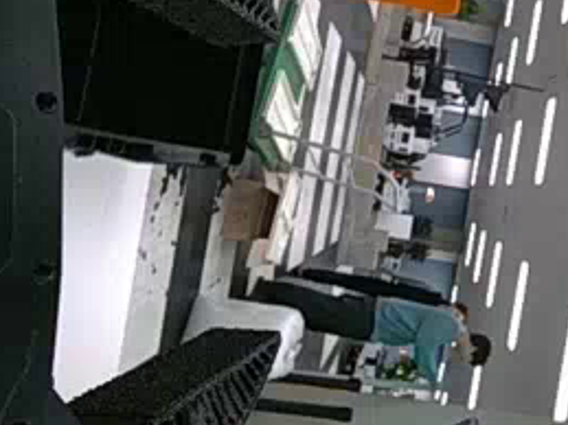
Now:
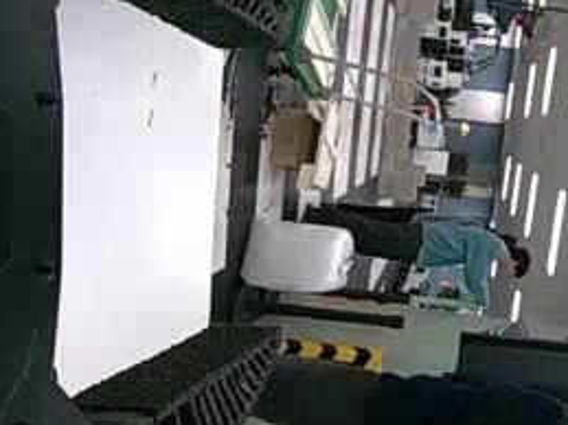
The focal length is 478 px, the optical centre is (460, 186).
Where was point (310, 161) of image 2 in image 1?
[264, 235]
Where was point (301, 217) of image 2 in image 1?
[250, 292]
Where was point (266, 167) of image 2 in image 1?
[216, 241]
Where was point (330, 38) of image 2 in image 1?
[294, 111]
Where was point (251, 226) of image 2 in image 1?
[192, 305]
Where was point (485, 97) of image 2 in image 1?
[452, 162]
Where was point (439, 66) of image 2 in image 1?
[407, 132]
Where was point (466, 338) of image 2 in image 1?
out of view
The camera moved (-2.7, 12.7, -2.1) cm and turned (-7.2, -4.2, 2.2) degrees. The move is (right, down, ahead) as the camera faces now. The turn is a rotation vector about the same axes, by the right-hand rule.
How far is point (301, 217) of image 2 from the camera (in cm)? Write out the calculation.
In image 1: (250, 292)
Lens distortion: small
Corrected for the turn = (250, 292) rotated by (7.2, 4.2, -2.2) degrees = (297, 235)
Shift in y = 235 - 217 = 18 px
Pixels from centre = 235 - 186 = 49 px
Depth = (focal length * move down - pixels from centre * move ahead) / shift = (478 * 12.7 - 49 * (-2.1)) / 18 = (6070.6 - (-102.9)) / 18 = 6173.5 / 18 = 343.0 cm
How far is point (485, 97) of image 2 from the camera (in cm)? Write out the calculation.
In image 1: (452, 162)
Lens distortion: small
Corrected for the turn = (452, 162) rotated by (7.2, 4.2, -2.2) degrees = (485, 101)
Shift in y = 101 - 97 = 4 px, too small to triangulate
Estimated depth ~ 1153.7 cm
